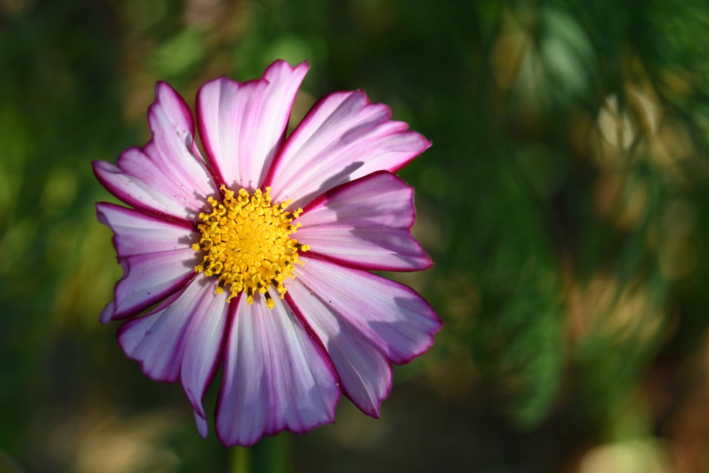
### how wide would u say the flower disc florets is
Reply in plain English.
Around 2.0 cm, I'd say.

### the flower at <268, 253> how wide
Reply in plain English.
Best guess: 6.0 cm.

### Estimate depth: the flower at <268, 253>. Reply in plain English.
The depth is 14.3 cm.

